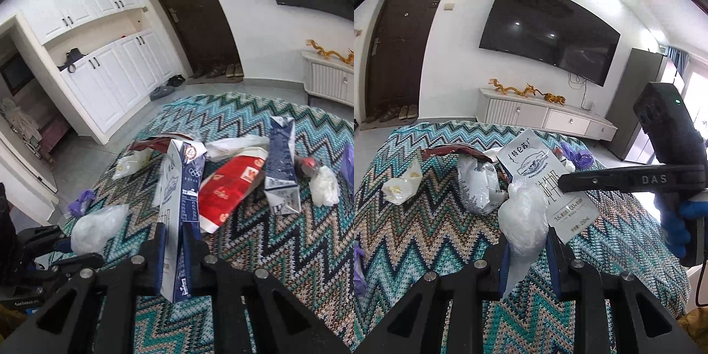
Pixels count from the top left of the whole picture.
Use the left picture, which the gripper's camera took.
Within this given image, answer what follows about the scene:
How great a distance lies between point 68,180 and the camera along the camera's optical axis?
5.049 ft

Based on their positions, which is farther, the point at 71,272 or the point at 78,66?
the point at 78,66

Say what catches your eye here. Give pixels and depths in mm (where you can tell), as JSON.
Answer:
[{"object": "red packet", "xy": [227, 185], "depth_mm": 176}, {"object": "white wad", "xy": [324, 185]}, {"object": "milk carton", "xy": [182, 196], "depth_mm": 119}]

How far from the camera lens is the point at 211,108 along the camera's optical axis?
1.191ft

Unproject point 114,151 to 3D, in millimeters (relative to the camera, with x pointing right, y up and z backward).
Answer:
(-576, 245, -1467)

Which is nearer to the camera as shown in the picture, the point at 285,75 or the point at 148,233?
the point at 148,233

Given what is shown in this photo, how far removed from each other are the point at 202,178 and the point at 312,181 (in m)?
0.15

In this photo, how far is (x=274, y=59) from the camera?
3.204 ft

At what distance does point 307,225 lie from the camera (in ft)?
0.47

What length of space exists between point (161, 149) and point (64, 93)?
5.085 feet

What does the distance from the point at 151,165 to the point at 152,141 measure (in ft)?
0.27

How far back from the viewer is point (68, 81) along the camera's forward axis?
111.6cm

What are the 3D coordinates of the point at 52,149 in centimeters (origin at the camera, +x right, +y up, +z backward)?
(-253.3, 60.1, -270.6)

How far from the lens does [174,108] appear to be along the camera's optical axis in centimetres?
42.4

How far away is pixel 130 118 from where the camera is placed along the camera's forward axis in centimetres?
181.8

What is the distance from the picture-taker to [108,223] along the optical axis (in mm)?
131

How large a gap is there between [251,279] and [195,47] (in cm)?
254.2

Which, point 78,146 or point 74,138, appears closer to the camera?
point 78,146
